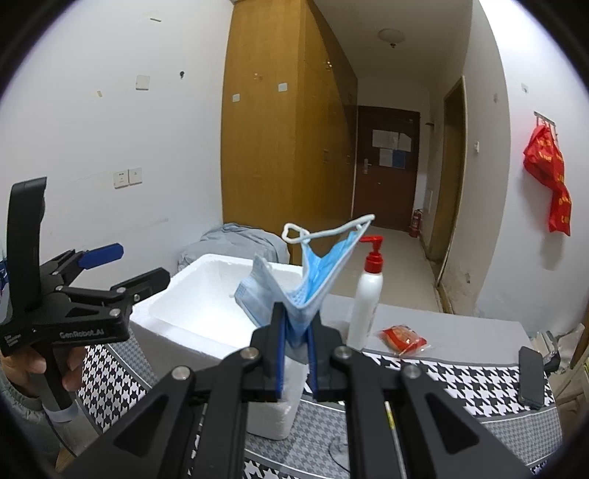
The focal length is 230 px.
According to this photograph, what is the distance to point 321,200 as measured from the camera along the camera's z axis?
1956mm

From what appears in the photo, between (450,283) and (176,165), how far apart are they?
2.181 meters

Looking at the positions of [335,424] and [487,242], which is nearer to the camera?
[335,424]

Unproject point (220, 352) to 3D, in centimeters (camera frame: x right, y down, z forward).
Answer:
(-5.7, 7.8, 15.5)

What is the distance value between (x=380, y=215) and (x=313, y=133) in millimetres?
2458

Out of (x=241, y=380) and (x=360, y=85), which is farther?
(x=360, y=85)

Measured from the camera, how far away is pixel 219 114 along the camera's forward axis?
4.333 feet

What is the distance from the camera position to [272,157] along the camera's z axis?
133.4cm

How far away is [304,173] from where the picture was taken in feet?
4.869

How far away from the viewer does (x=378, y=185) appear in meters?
3.400

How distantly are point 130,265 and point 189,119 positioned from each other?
3.039 feet

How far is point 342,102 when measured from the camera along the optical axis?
215.4 centimetres

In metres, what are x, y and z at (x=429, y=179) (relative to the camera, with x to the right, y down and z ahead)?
(1.976, -1.041, 2.766)

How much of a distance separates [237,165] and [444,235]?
2341 mm

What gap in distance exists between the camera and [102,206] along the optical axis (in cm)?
76.0

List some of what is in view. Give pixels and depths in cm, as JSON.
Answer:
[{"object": "foam box", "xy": [206, 306], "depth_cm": 30.1}]

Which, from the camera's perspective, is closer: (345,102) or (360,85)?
(345,102)

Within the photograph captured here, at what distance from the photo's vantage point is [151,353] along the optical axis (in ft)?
0.604
